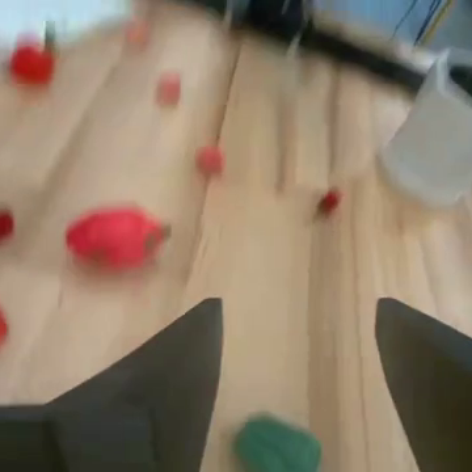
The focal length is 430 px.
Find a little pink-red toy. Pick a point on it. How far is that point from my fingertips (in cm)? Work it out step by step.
Where the fingertips would meet: at (307, 310), depth ≈ 10.9 cm
Little pink-red toy: at (116, 236), depth ≈ 31.2 cm
Ahead = object depth − fingertip depth = 31.2 − 10.9 = 20.3 cm
Right of the fingertips ≈ -12.0 cm
Down from the fingertips ≈ -1.9 cm
Total distance = √(ahead² + right² + down²) = √(20.3² + (-12.0)² + (-1.9)²) = 23.7 cm
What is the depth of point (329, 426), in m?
0.327
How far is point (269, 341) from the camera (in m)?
0.352
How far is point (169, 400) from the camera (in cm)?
6.3
